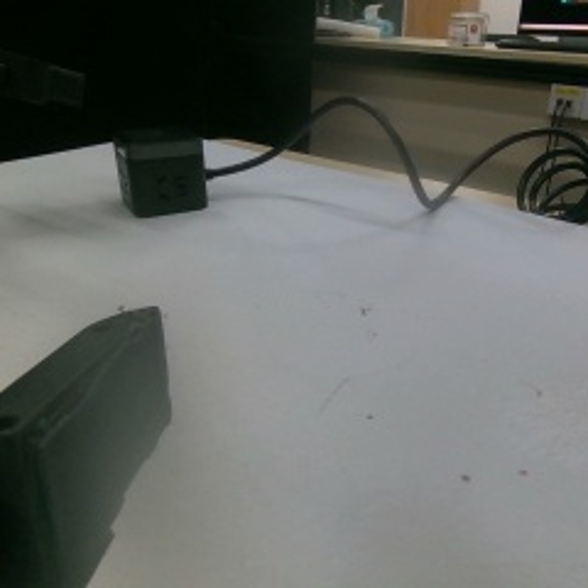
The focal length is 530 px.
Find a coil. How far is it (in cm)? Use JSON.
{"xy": [567, 177], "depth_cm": 49.3}
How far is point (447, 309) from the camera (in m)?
0.300
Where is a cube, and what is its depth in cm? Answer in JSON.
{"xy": [160, 175], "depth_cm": 40.5}
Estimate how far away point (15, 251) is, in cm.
35.0
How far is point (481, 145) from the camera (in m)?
1.521
